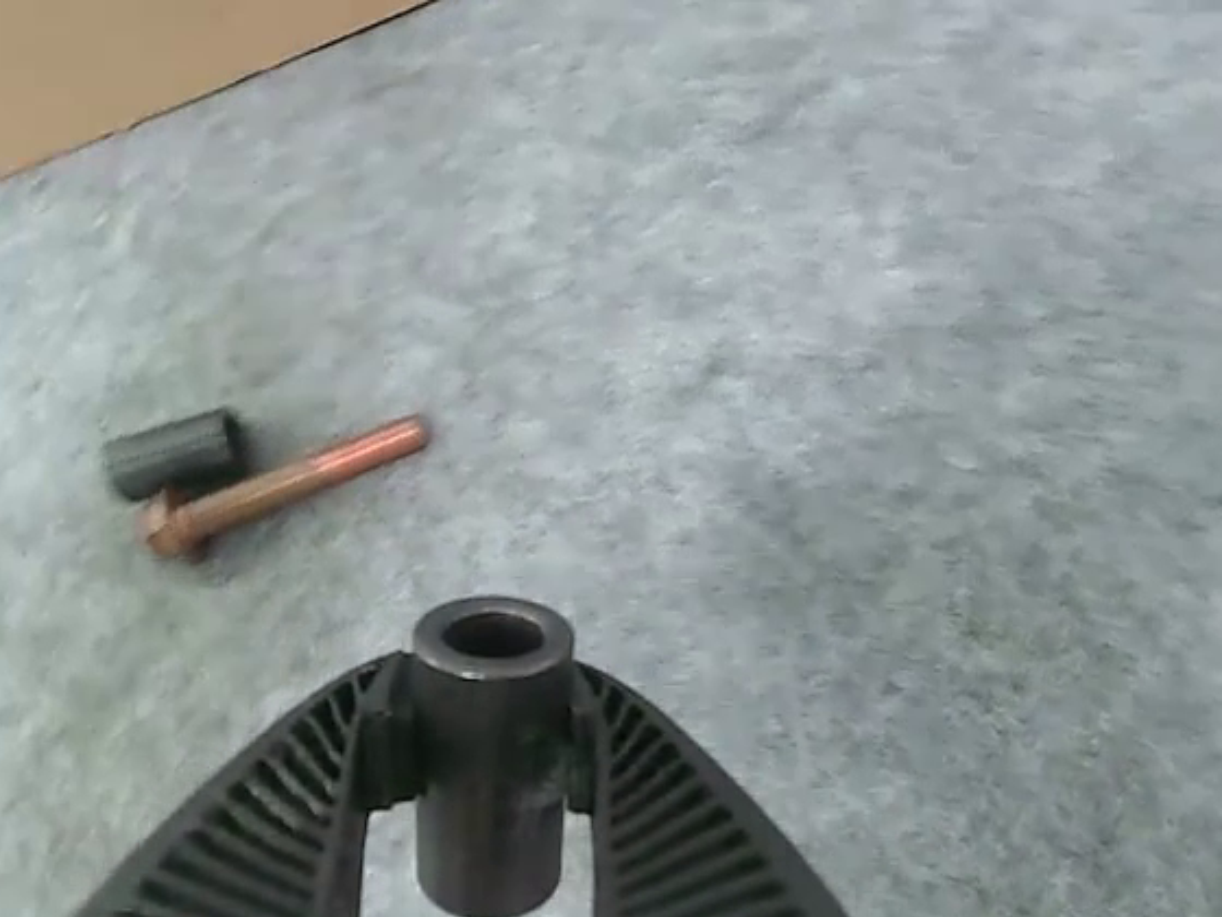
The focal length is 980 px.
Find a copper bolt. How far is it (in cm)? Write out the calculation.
Location: (177, 525)
Edge pixels: (144, 536), (417, 451)
Size in the image = √((417 - 144)² + (536 - 451)²) = 286 px
True size ≈ 6.9 cm
Distance from the camera = focal length × true size / size in the image = 980 × 6.9 / 286 = 23.6 cm
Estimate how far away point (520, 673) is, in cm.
10.5
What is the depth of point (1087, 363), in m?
0.218
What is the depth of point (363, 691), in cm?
11.4
